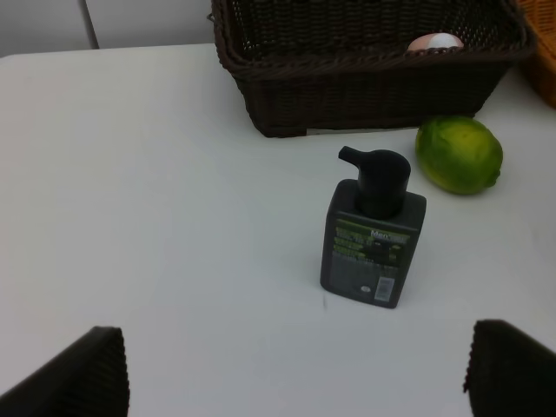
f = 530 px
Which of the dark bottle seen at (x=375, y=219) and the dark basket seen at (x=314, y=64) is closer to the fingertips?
dark bottle
